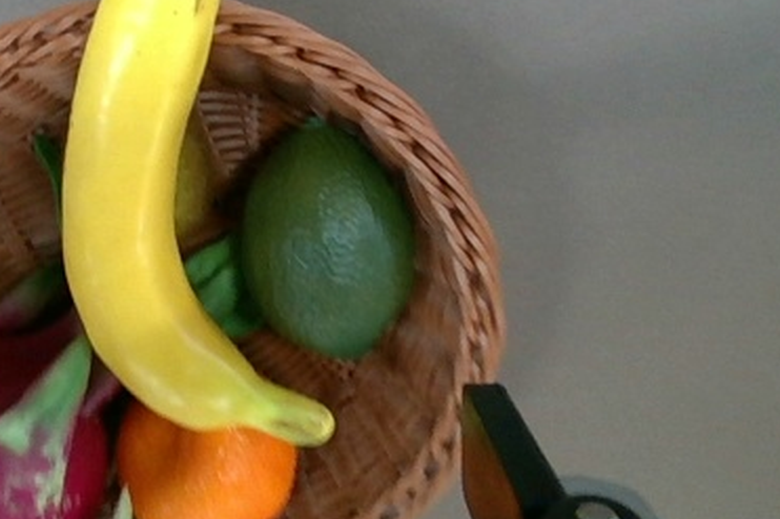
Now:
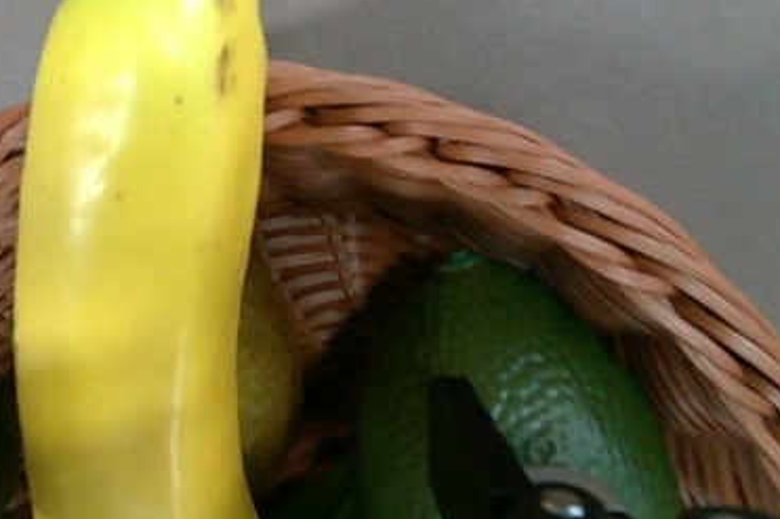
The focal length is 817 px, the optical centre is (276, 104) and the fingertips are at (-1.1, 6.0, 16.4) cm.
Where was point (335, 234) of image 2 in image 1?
[244, 105]
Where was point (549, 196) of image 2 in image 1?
[357, 85]
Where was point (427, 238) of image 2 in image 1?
[298, 112]
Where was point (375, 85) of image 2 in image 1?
[273, 16]
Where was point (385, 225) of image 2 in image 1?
[275, 103]
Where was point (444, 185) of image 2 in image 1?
[305, 76]
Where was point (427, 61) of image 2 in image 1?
[309, 4]
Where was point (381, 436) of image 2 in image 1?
[255, 223]
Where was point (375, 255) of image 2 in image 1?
[267, 120]
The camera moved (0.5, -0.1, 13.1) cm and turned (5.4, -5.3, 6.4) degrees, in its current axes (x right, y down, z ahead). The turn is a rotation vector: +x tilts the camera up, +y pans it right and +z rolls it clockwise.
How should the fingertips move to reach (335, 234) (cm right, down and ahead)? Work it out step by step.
Match in image 1: (244, 105)
Lens distortion: small
Without the rotation = (244, 105) rotated by (-5.4, 5.3, -6.4) degrees = (324, 182)
Shift in y = 182 − 234 = -52 px
Pixels from centre = 182 − 104 = 78 px
Depth = (focal length × move down − pixels from centre × move ahead) ÷ shift = (817 × (-0.1) − 78 × 13.1) ÷ (-52) = (-81.7 − 1021.8) ÷ (-52) = -1103.5 ÷ (-52) = 21.2 cm
Right of the camera = (x − centre x) × depth ÷ focal length = (335 − 276) × 21.2 ÷ 817 = 1.5 cm
Down from the camera = (y − centre y) × depth ÷ focal length = (234 − 104) × 21.2 ÷ 817 = 3.4 cm
Offset = (right, down, depth) − fingertips = (1.5, 3.4, 21.2) − (-1.1, 6.0, 16.4) = (2.6, -2.6, 4.8) cm
Is that point where the fingertips would close? no
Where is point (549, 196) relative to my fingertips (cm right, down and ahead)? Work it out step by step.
Match in image 1: (357, 85)
Lens distortion: small
Without the rotation = (357, 85) rotated by (-5.4, 5.3, -6.4) degrees = (436, 149)
Shift in x = 436 − 549 = -113 px
Pixels from centre = 436 − 276 = 160 px
Depth = (focal length × move right − pixels from centre × move ahead) ÷ shift = (817 × 0.5 − 160 × 13.1) ÷ (-113) = (408.5 − 2096) ÷ (-113) = -1687.5 ÷ (-113) = 14.9 cm
Right of the camera = (x − centre x) × depth ÷ focal length = (549 − 276) × 14.9 ÷ 817 = 5.0 cm
Down from the camera = (y − centre y) × depth ÷ focal length = (196 − 104) × 14.9 ÷ 817 = 1.7 cm
Offset = (right, down, depth) − fingertips = (5.0, 1.7, 14.9) − (-1.1, 6.0, 16.4) = (6.1, -4.3, -1.5) cm
Is that point where the fingertips would close? no
